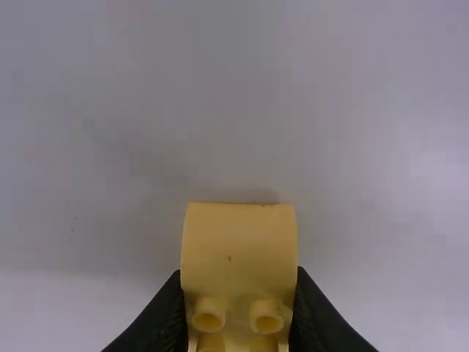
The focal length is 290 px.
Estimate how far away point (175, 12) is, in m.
0.065
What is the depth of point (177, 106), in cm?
7.4
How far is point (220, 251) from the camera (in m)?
0.078
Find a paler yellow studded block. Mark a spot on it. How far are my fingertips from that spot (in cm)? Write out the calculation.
Where the fingertips would meet: pixel (237, 284), depth: about 9.5 cm
Paler yellow studded block: pixel (239, 252), depth: about 7.8 cm
Ahead = object depth - fingertip depth = 7.8 - 9.5 = -1.7 cm
Right of the fingertips: about 0.1 cm
Down from the fingertips: about -1.5 cm
Distance = sqrt(ahead^2 + right^2 + down^2) = sqrt((-1.7)^2 + 0.1^2 + (-1.5)^2) = 2.3 cm
